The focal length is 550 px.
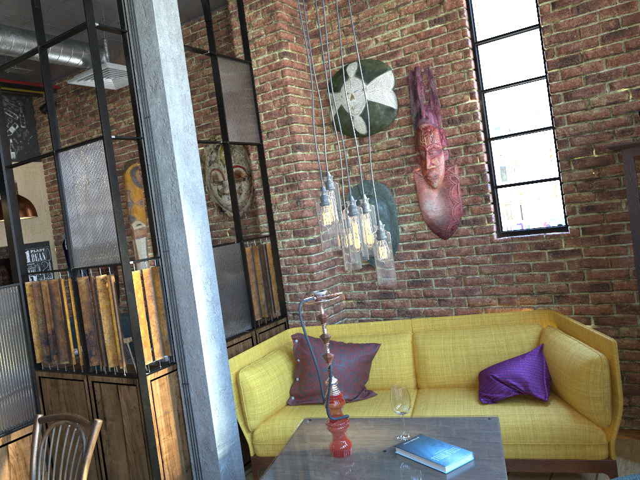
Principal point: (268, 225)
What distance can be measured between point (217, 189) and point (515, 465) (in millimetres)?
2927

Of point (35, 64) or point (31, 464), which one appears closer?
point (31, 464)

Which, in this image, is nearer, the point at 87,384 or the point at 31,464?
the point at 31,464

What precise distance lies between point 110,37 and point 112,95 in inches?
26.8

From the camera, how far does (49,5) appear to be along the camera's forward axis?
4.05 metres

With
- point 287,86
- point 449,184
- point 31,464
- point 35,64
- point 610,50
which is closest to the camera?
point 31,464

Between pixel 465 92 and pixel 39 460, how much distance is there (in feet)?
10.1

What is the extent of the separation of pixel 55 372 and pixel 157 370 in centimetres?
74

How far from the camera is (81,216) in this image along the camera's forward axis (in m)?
3.02

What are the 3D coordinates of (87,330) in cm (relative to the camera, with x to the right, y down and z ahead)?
(-100, 58, 307)

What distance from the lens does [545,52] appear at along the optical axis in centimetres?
322

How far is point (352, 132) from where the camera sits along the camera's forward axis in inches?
153

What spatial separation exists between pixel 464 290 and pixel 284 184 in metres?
1.41

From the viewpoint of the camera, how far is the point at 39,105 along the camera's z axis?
20.0ft

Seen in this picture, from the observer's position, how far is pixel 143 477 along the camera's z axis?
291 centimetres

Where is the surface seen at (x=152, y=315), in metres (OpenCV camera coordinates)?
(-0.62, 0.49, 2.99)

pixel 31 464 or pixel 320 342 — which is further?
pixel 320 342

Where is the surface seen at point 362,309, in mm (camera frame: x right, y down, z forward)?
(703, 619, 4061)

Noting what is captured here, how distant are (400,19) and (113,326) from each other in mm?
2680

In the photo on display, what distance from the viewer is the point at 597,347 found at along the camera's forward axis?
2.73 m

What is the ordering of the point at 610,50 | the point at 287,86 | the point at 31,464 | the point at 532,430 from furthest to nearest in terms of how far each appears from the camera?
the point at 287,86, the point at 610,50, the point at 532,430, the point at 31,464

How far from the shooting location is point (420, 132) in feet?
11.6

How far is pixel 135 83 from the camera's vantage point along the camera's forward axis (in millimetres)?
3040
